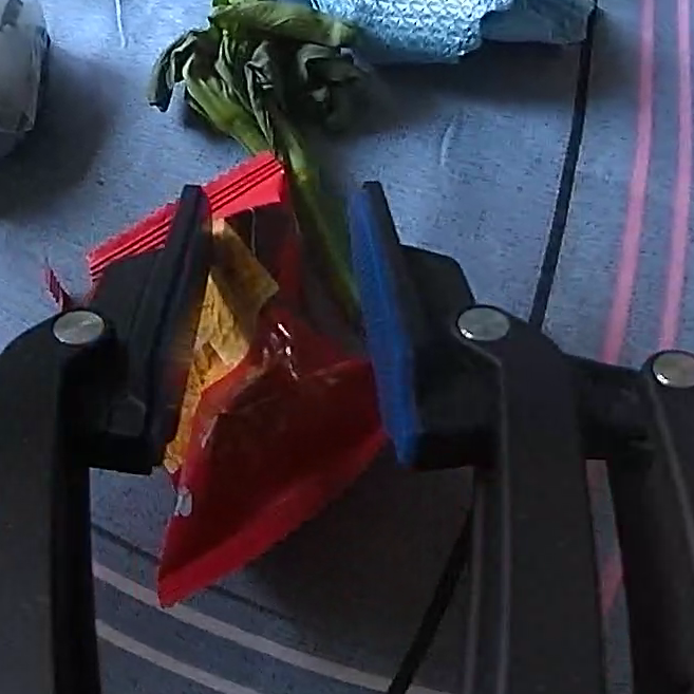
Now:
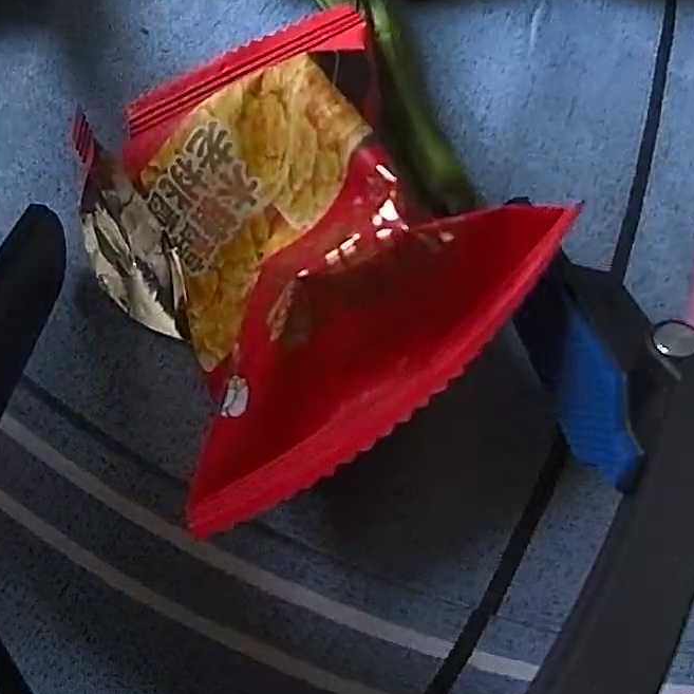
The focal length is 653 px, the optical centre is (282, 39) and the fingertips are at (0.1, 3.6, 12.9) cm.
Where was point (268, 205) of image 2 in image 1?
[205, 343]
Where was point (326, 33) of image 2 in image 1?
[249, 182]
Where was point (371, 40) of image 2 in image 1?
[289, 185]
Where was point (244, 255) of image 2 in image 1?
[191, 381]
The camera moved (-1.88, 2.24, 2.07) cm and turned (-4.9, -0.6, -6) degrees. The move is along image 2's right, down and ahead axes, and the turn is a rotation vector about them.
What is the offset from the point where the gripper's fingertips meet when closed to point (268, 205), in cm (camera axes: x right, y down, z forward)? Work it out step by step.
In image 1: (205, 343)
Lens distortion: too large to triangulate
Estimated depth ≈ 10.9 cm
Right of the camera = (x - centre x) × depth / focal length = (268 - 282) × 10.9 / 653 = -0.2 cm
Down from the camera = (y - centre y) × depth / focal length = (205 - 39) × 10.9 / 653 = 2.8 cm
Offset = (right, down, depth) - fingertips = (-0.2, 2.8, 10.9) - (0.1, 3.6, 12.9) = (-0.3, -0.8, -2.0) cm
Between the fingers? maybe
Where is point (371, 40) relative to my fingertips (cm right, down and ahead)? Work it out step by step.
In image 1: (289, 185)
Lens distortion: small
Corrected for the turn = (289, 185) rotated by (4.9, 0.6, 6) degrees = (283, 128)
Disparity in x = 283 - 371 = -88 px
Pixels from centre = 283 - 282 = 1 px
Depth = (focal length × move right - pixels from centre × move ahead) / disparity = (653 × (-1.88) - 1 × 2.07) / (-88) = (-1227.64 - 2.07) / (-88) = -1229.71 / (-88) = 14.0 cm
Right of the camera = (x - centre x) × depth / focal length = (371 - 282) × 14.0 / 653 = 1.9 cm
Down from the camera = (y - centre y) × depth / focal length = (40 - 39) × 14.0 / 653 = 0.0 cm
Offset = (right, down, depth) - fingertips = (1.9, 0.0, 14.0) - (0.1, 3.6, 12.9) = (1.8, -3.6, 1.1) cm
Between the fingers? no
